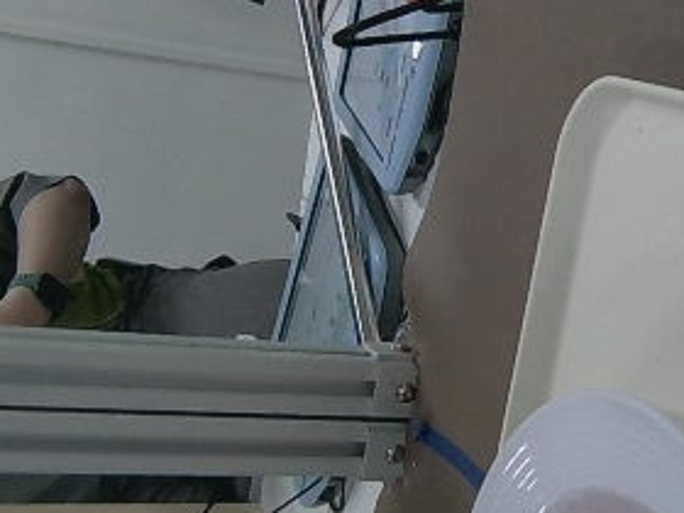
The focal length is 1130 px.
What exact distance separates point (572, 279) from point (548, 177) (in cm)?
5.4

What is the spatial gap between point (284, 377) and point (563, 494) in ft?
0.64

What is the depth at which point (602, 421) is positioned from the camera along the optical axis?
1.231 feet

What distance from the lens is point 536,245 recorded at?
1.546 feet

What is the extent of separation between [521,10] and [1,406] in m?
0.30

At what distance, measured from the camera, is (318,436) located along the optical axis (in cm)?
57.6

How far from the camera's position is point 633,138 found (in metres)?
0.40

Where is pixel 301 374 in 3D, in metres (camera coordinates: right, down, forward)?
(-0.019, 0.059, 0.567)

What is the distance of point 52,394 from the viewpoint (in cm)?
53.8

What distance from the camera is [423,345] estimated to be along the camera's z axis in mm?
579

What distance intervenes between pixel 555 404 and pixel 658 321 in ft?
0.18

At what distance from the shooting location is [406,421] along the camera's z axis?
0.58 metres

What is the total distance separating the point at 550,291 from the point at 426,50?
1.312 feet

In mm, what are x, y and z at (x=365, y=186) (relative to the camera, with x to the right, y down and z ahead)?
(19, -57, 924)

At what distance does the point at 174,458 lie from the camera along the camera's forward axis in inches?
22.03

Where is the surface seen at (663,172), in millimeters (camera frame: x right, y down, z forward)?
(111, -29, 379)

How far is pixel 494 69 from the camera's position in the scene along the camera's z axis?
1.748 ft
